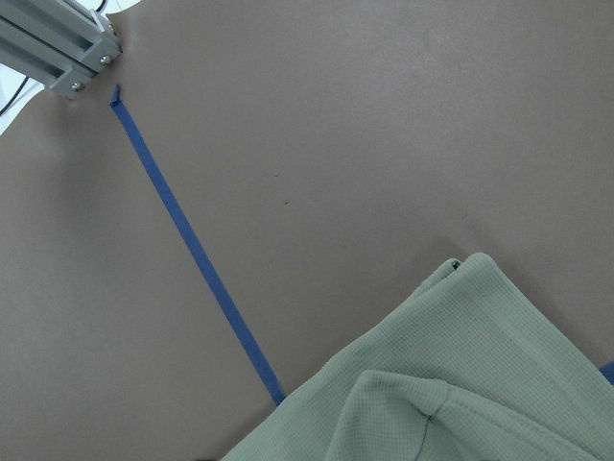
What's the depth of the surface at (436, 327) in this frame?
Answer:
10.3 inches
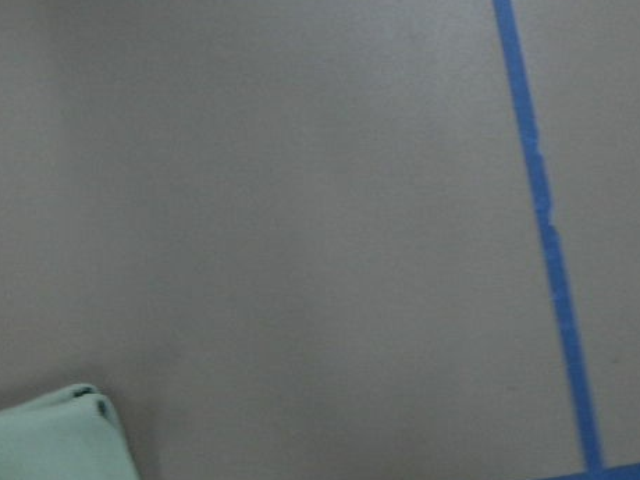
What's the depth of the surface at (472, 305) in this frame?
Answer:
13.5 inches
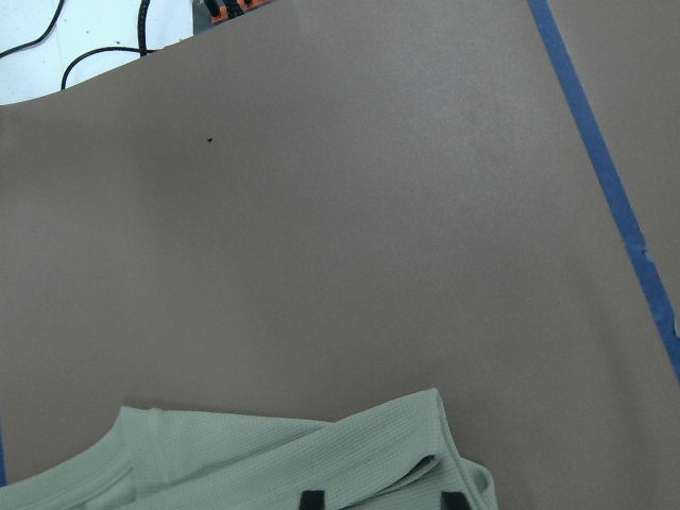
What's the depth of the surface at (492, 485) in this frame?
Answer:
9.9 inches
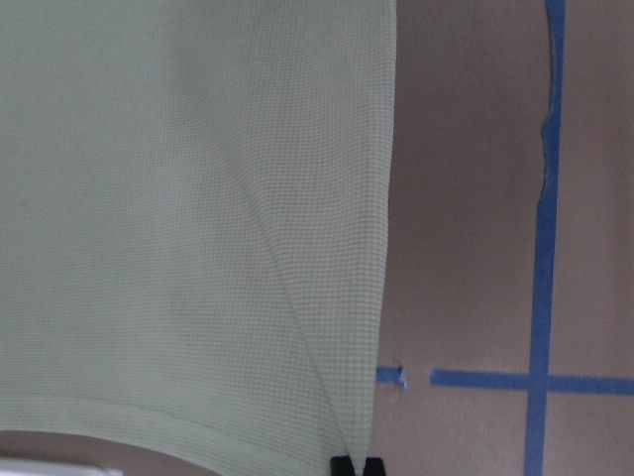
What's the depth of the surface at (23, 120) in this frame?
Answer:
11.0 inches
